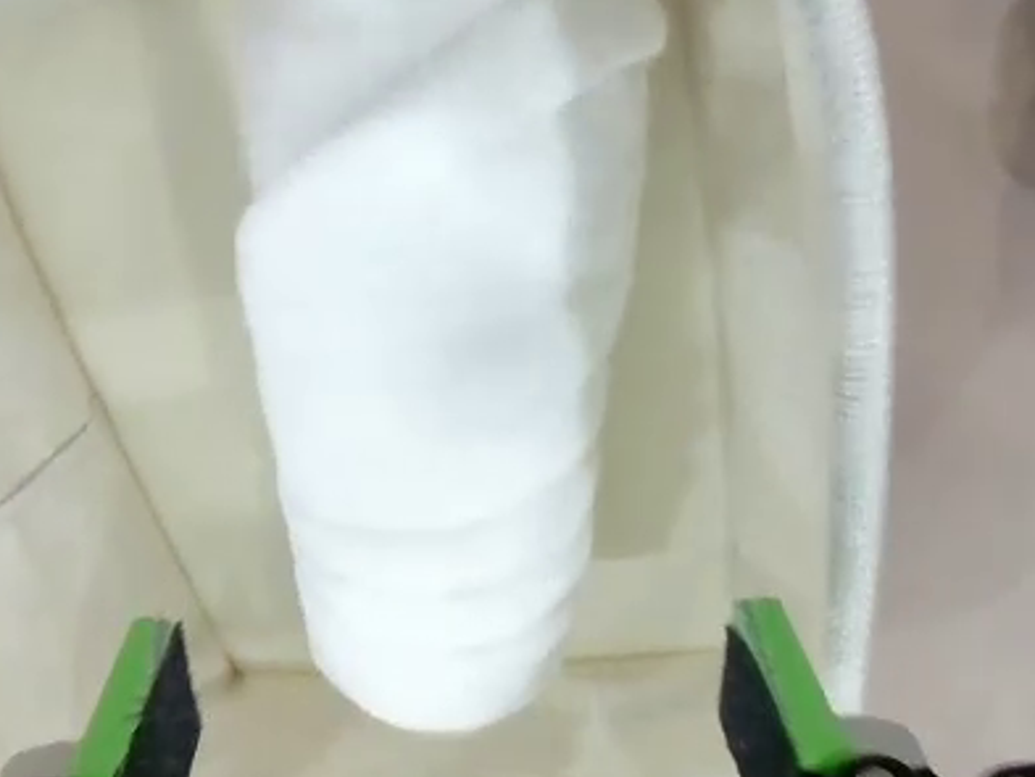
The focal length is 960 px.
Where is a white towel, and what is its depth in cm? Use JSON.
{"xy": [435, 301], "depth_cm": 18.4}
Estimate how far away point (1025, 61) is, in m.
0.208
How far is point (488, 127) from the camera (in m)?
0.165
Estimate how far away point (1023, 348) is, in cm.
25.1
